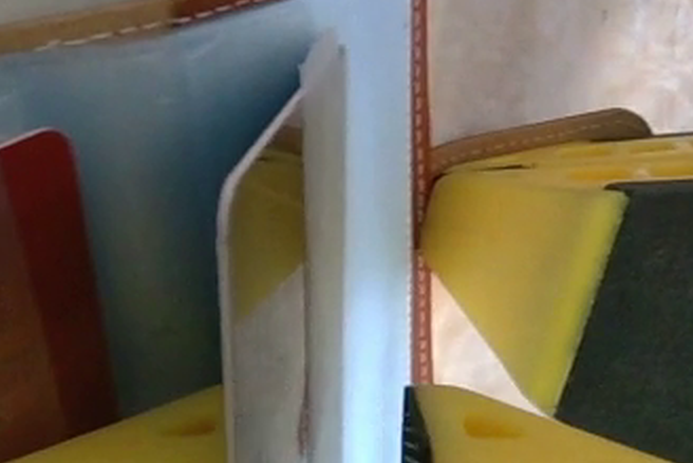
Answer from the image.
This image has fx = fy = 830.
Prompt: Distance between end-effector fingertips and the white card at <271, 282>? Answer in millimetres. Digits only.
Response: 23

